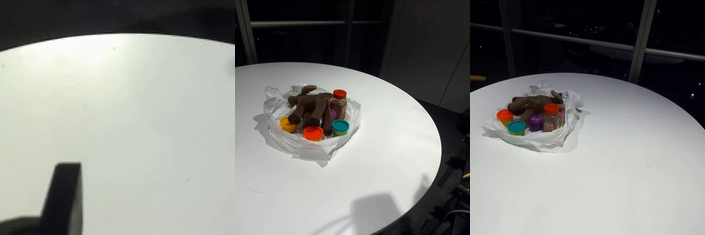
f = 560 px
> How far does the point at (213, 141) sit from the point at (134, 85)?
A. 101 millimetres
B. 67 millimetres
C. 29 millimetres
D. 44 millimetres
A.
> How far does the point at (120, 189) sit from the point at (167, 210)?
A. 100 millimetres
B. 56 millimetres
B.
> How far does the point at (145, 217) sit from the point at (166, 108)?
A. 259 millimetres
B. 124 millimetres
B.
